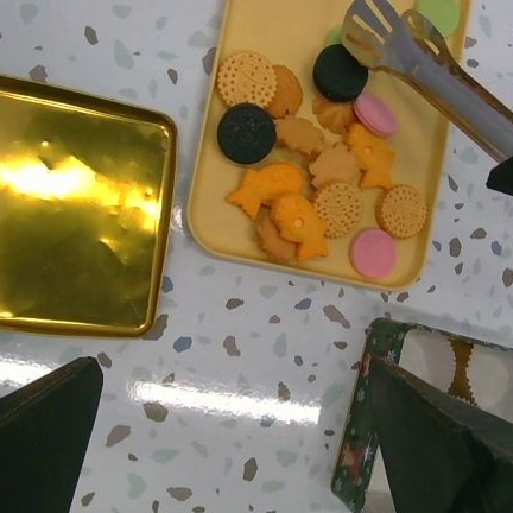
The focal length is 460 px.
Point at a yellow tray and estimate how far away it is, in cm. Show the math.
Pixel: (38, 184)
Opposite edges: (21, 329), (49, 86)
Size in the image = √((49 − 21)² + (329 − 86)²) = 245 px
True size ≈ 17.8 cm
Depth = focal length × true size / size in the image = 460 × 17.8 / 245 = 33.4 cm
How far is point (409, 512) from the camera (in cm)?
11.1
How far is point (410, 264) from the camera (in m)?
0.43
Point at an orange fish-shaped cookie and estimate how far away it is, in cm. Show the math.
Pixel: (278, 178)
Opposite edges: (235, 204), (296, 167)
Size in the image = √((296 − 235)² + (204 − 167)²) = 71 px
True size ≈ 5.7 cm
Depth = focal length × true size / size in the image = 460 × 5.7 / 71 = 36.9 cm
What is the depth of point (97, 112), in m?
0.35
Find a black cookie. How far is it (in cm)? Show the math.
Pixel: (341, 77)
Opposite edges: (318, 57), (358, 94)
Size in the image = √((358 − 318)² + (94 − 57)²) = 54 px
True size ≈ 4.4 cm
Depth = focal length × true size / size in the image = 460 × 4.4 / 54 = 37.5 cm
